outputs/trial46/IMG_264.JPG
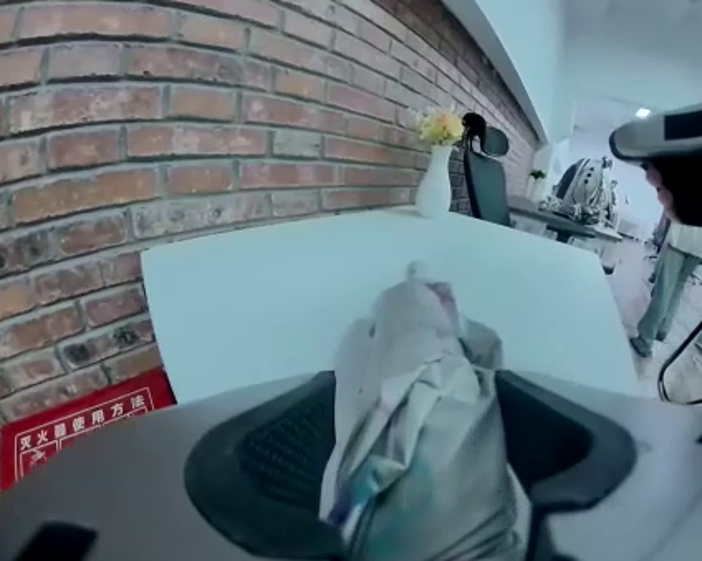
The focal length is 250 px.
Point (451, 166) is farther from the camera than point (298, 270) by 57.7 cm.
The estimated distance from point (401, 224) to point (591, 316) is 44.6 cm.
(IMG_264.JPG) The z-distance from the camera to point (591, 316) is 23.3 cm.
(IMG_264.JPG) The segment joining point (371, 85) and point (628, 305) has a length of 300.0 cm.
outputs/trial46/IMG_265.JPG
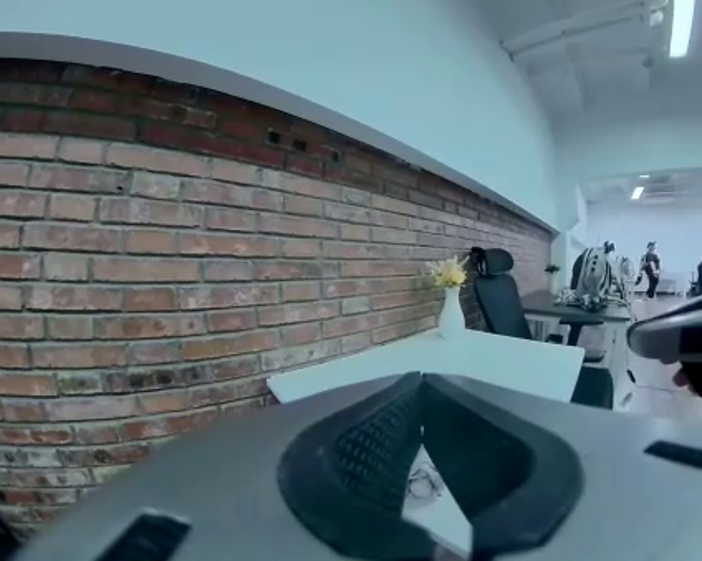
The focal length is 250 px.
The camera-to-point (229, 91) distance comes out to 49.2 cm.
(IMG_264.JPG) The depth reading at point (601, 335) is 20.0 cm.
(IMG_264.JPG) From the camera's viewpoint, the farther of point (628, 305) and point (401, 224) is point (628, 305).
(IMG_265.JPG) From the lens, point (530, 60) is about 150.5 cm away.
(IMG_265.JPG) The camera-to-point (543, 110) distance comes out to 194.2 cm.
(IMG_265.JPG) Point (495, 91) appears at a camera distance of 112.7 cm.
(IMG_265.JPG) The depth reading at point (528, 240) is 185.0 cm.
